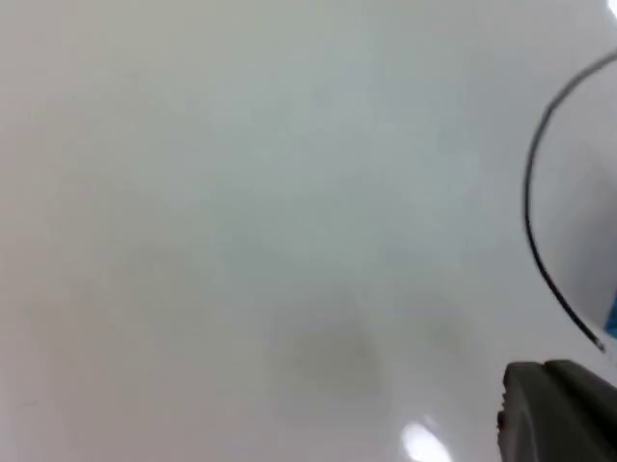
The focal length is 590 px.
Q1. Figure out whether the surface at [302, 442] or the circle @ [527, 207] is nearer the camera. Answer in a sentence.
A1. The closer one is the surface at [302, 442].

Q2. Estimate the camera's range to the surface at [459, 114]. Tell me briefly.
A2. Estimated at 21.7 cm.

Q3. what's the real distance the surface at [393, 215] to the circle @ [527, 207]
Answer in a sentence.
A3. That's roughly 4.9 cm.

